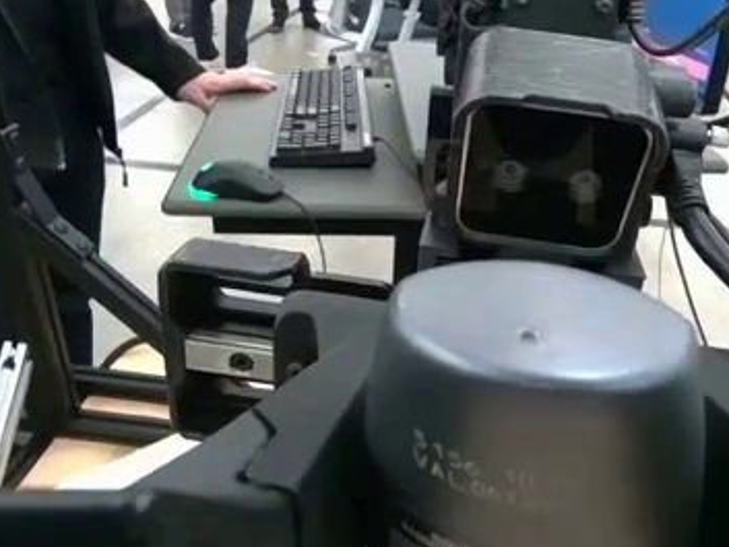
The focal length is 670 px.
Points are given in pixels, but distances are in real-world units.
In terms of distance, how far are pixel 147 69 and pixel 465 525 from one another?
3.616 ft

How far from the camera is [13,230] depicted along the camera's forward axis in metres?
0.54

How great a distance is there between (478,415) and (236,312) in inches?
5.16

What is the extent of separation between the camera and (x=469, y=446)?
7.0 centimetres

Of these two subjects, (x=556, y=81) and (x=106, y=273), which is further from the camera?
(x=106, y=273)

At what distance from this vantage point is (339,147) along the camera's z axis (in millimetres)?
1052

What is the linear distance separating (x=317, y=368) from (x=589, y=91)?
109 mm

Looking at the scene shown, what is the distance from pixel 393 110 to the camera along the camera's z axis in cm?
124.3

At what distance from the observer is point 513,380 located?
0.222ft

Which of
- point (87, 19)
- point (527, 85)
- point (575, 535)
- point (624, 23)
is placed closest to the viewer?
point (575, 535)

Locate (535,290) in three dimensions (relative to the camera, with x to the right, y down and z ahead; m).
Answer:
(0.022, 0.002, 0.085)

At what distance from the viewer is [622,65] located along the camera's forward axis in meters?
0.17

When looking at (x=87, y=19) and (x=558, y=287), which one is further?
(x=87, y=19)

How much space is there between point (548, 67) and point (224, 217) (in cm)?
80.8

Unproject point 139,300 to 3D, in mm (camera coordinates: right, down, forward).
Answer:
(-179, 21, 571)

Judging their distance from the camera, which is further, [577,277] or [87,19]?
[87,19]

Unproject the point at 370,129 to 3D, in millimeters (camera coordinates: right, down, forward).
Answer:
(13, -244, 1127)

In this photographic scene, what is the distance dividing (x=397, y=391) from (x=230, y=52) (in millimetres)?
3642

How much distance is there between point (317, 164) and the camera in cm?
105.0

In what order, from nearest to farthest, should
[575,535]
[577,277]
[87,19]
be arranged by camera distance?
[575,535] < [577,277] < [87,19]

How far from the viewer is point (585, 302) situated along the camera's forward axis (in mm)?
82

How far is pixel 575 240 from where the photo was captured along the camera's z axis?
183 millimetres

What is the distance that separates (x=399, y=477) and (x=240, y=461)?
1.9 cm
